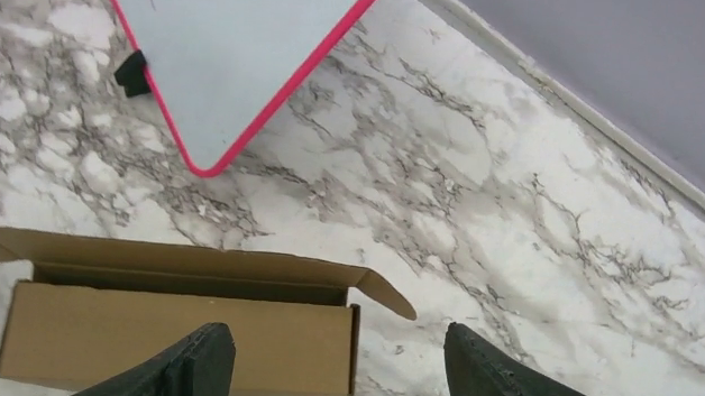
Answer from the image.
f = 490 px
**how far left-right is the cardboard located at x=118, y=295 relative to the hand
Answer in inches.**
left 4.6 inches

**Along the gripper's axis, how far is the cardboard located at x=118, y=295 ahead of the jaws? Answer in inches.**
2.8 inches

